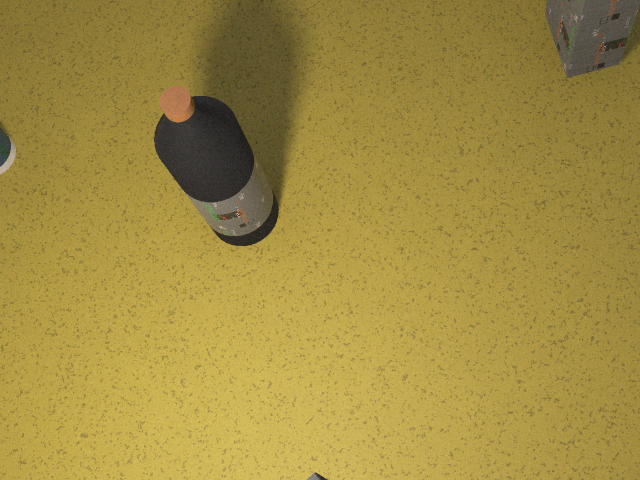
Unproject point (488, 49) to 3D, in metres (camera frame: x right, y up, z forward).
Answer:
(0.213, 0.241, 1.215)

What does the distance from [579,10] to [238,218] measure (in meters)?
0.44

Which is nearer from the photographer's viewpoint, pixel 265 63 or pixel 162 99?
pixel 162 99

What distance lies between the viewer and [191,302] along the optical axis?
1163mm

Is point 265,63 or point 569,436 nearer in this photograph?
point 569,436

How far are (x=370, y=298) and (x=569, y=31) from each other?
0.39 meters

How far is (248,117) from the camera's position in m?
1.23

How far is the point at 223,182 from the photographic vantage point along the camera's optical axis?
0.99 metres

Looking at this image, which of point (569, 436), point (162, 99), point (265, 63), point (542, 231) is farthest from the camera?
point (265, 63)

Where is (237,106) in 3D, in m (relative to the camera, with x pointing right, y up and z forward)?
(-0.106, 0.172, 1.237)

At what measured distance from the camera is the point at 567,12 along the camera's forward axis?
3.630ft

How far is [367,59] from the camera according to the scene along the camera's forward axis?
123.3 centimetres

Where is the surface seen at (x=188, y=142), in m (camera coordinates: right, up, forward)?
(-0.127, 0.094, 0.929)

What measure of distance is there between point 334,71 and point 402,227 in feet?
0.76

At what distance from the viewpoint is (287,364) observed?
1123 mm

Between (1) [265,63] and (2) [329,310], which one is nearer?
(2) [329,310]

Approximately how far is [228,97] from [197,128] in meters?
0.33

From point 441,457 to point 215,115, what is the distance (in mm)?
452

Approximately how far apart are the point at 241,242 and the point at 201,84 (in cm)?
23.3

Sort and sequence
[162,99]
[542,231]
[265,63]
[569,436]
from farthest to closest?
[265,63] → [542,231] → [569,436] → [162,99]

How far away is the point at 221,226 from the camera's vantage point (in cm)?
110.9

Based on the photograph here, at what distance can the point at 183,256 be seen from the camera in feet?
3.88

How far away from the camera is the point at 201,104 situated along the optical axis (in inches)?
36.59
